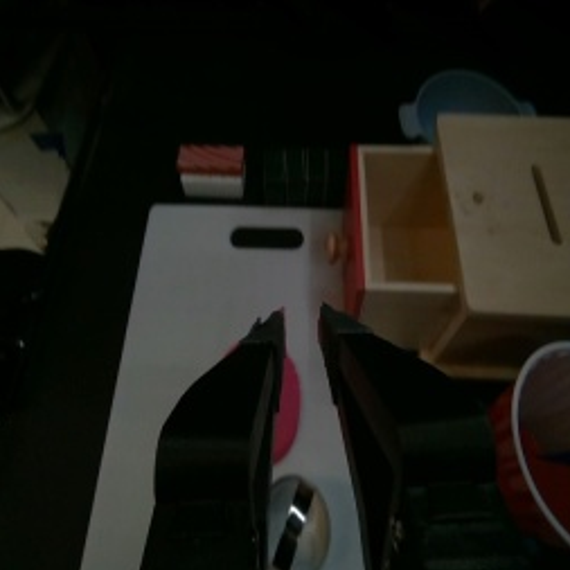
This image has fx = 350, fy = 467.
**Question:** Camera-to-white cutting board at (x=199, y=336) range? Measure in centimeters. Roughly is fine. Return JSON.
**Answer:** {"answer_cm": 35}

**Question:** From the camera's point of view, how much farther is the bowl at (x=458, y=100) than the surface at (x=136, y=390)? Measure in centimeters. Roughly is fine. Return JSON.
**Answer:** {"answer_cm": 13}

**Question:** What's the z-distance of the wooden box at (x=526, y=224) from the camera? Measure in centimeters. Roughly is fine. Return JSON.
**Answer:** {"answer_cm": 27}

